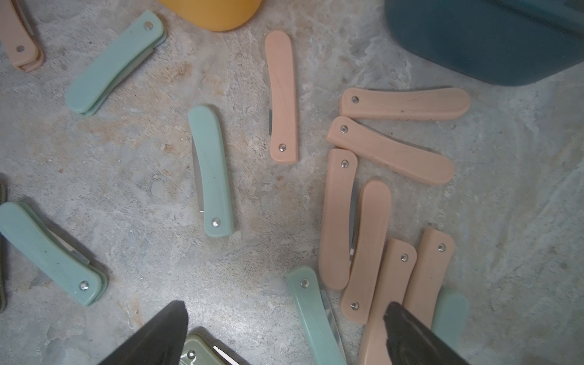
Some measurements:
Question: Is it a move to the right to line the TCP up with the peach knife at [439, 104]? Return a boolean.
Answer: True

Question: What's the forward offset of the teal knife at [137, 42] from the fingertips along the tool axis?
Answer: ~141 millimeters

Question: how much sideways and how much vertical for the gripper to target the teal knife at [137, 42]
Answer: Left 124 millimeters, up 116 millimeters

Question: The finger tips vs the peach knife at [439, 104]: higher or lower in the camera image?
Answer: Lower

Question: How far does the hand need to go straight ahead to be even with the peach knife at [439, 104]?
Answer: ~111 millimeters

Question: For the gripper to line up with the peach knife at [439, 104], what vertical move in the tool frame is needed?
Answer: Up 74 millimeters

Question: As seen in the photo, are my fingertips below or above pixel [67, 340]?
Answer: Above

